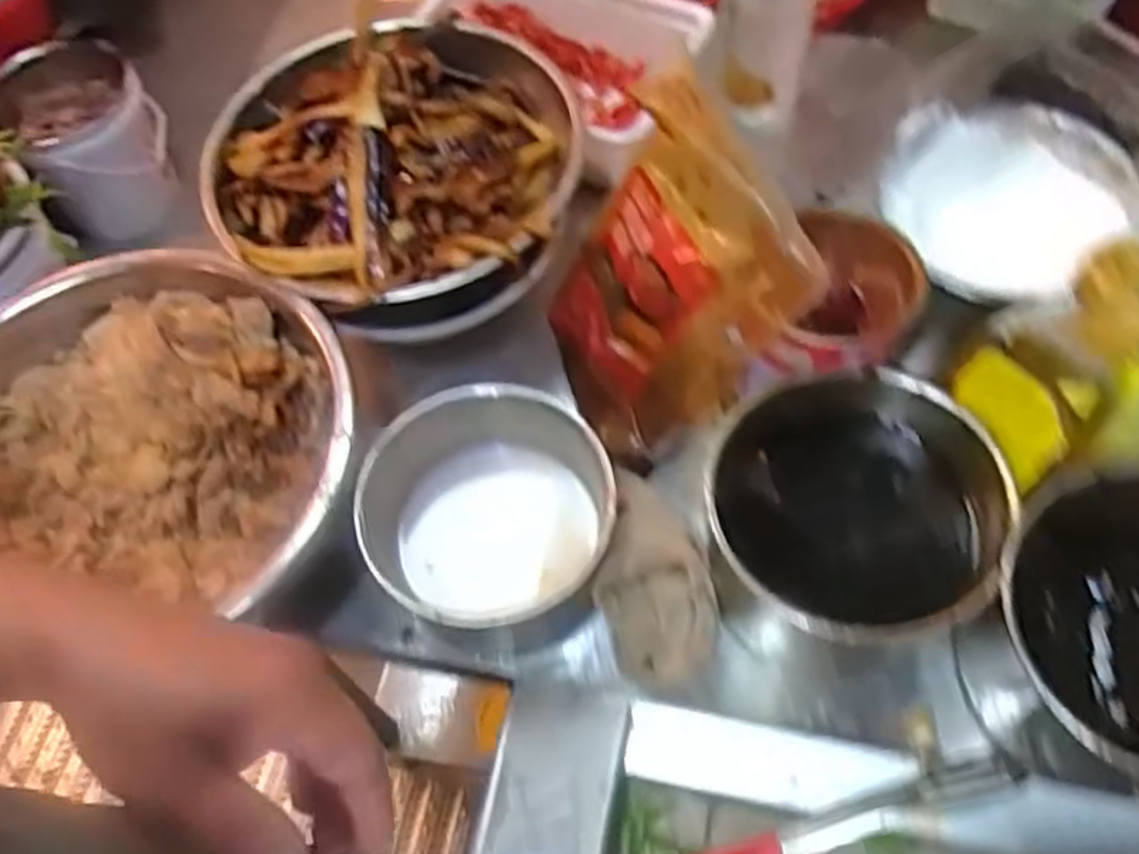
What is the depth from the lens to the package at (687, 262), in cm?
52.9
